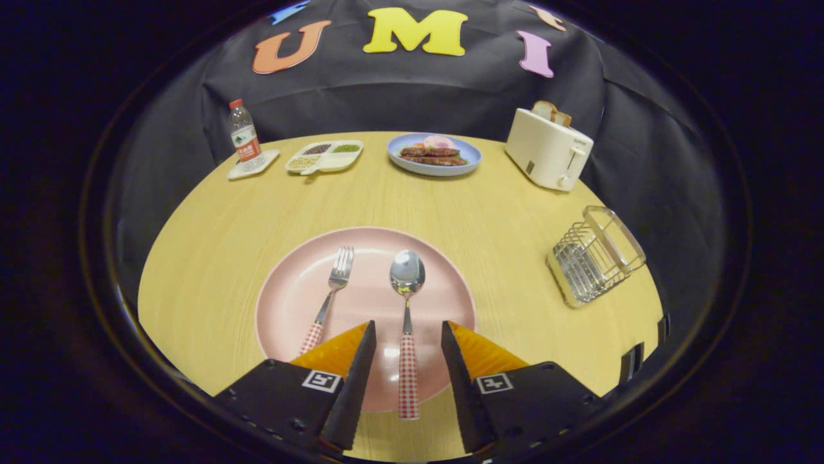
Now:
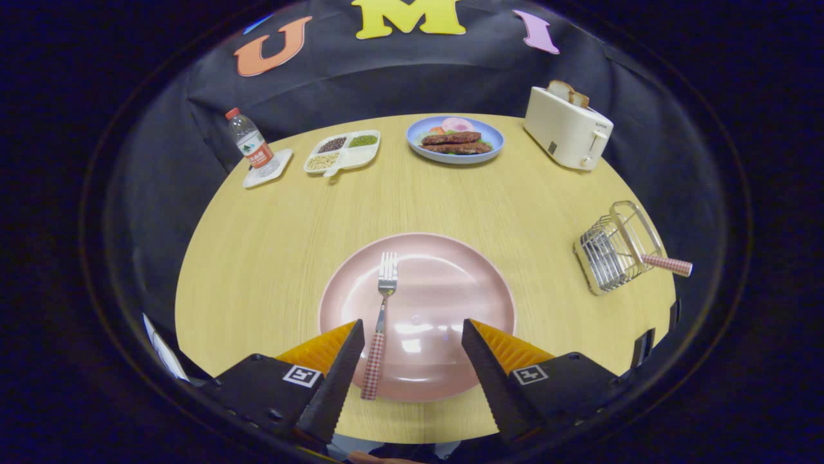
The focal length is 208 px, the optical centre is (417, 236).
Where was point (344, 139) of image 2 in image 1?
[328, 145]
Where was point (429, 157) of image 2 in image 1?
[405, 167]
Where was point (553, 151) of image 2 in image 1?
[530, 170]
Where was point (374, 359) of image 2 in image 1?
hidden
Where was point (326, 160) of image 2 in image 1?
[307, 161]
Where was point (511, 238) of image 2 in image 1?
[478, 246]
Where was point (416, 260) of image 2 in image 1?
[373, 257]
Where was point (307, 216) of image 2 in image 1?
[277, 209]
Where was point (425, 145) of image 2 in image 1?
[403, 156]
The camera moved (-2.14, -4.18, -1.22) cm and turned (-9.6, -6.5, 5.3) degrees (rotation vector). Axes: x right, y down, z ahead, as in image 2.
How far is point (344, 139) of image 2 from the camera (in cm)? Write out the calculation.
Same point in image 1: (328, 145)
Lens distortion: too large to triangulate
Depth ≈ 41.9 cm
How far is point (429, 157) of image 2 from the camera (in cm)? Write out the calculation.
Same point in image 1: (405, 167)
Lens distortion: too large to triangulate
Depth ≈ 35.3 cm
